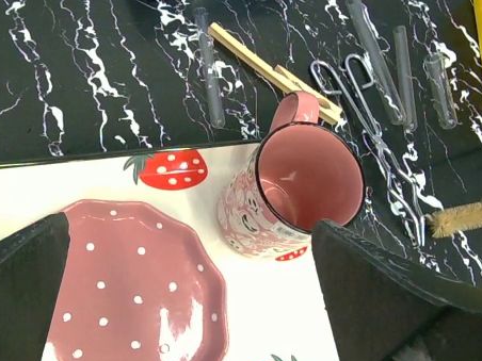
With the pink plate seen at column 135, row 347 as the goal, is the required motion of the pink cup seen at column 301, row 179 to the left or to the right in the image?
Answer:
left
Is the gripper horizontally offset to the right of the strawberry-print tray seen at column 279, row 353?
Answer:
nope
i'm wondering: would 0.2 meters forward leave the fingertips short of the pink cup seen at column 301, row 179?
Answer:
nope
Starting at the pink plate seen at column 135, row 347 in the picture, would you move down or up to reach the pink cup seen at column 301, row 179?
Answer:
up
